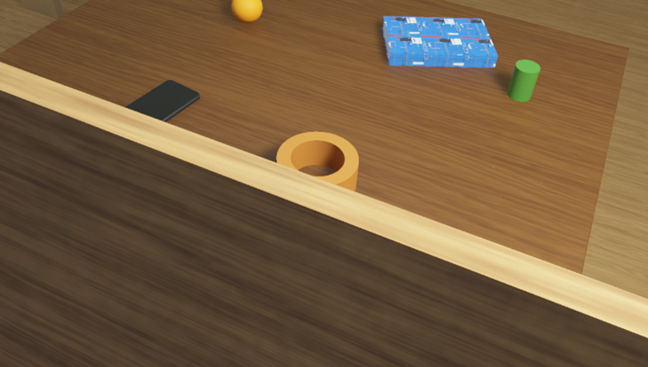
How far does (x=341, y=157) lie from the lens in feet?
2.827

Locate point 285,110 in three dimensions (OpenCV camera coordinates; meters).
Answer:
(-0.063, -0.121, 0.994)

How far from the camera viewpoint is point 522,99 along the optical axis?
1036 millimetres

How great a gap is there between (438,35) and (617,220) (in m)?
0.916

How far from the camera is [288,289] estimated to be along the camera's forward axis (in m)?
0.333

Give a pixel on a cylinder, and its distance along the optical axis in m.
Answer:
(523,80), 1.010 m

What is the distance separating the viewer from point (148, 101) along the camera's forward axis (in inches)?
38.59

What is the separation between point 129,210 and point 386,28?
883 mm

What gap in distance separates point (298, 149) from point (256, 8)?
1.389 ft

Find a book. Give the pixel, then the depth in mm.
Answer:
[438, 42], 1120 mm

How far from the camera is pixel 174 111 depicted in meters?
0.965

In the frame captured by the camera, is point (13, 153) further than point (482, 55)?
No

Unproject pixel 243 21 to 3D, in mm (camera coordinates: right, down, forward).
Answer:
(-156, -316, 1173)

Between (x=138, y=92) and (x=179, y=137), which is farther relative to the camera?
(x=138, y=92)

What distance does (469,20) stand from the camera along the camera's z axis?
118.6 centimetres

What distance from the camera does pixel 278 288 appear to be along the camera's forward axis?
33.7 cm

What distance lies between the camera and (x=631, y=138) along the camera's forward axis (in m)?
1.967

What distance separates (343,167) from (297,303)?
1.643 ft

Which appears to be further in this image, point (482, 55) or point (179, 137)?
point (482, 55)
